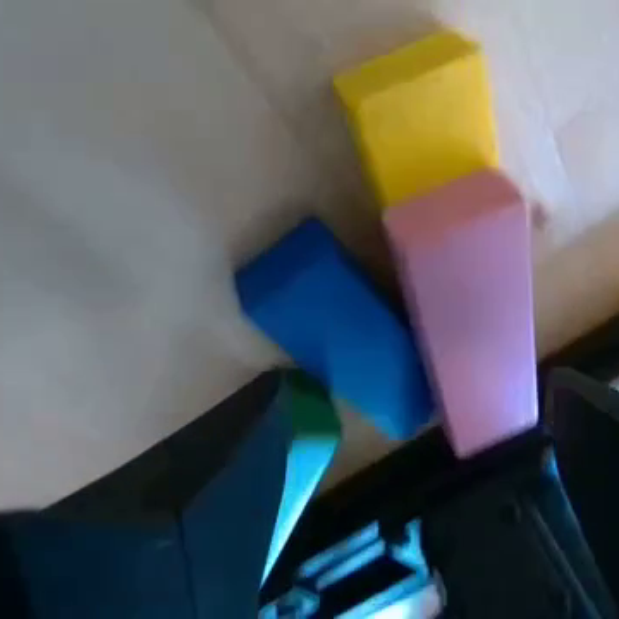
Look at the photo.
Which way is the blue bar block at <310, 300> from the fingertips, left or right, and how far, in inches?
0.8 in left
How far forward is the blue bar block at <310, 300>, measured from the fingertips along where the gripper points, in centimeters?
1.5 cm
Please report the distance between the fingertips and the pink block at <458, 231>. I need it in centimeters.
3.4 cm
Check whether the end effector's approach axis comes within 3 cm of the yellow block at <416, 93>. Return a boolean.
False
